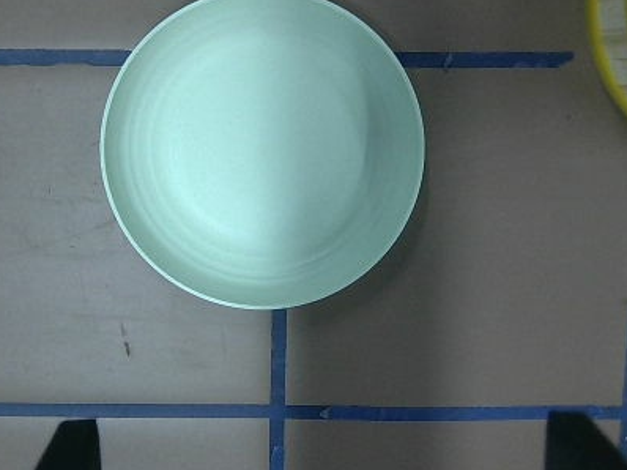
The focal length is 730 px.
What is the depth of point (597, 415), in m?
0.50
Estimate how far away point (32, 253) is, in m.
0.49
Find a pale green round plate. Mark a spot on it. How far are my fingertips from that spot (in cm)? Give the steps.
Where the fingertips would meet: at (317, 437), depth ≈ 16.0 cm
Pale green round plate: at (262, 147), depth ≈ 47.2 cm
Forward = object depth - fingertip depth = 47.2 - 16.0 = 31.2 cm
Right of the fingertips ≈ -1.2 cm
Down from the fingertips ≈ -7.5 cm
Distance = √(forward² + right² + down²) = √(31.2² + (-1.2)² + (-7.5)²) = 32.1 cm
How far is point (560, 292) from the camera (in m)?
0.49
